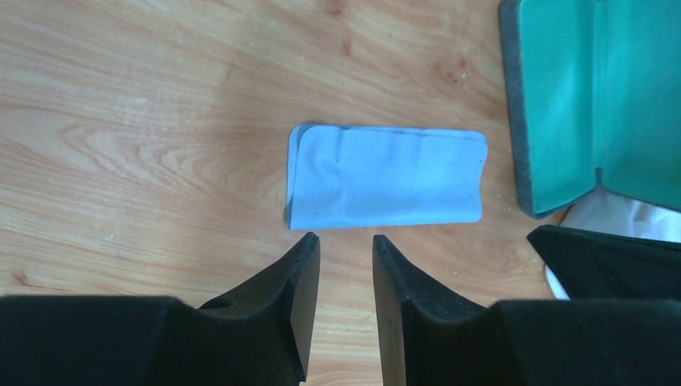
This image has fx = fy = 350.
true width of the folded light blue cloth @ x=386, y=177 - 67 mm
the folded light blue cloth @ x=386, y=177 depth estimate - 227 mm
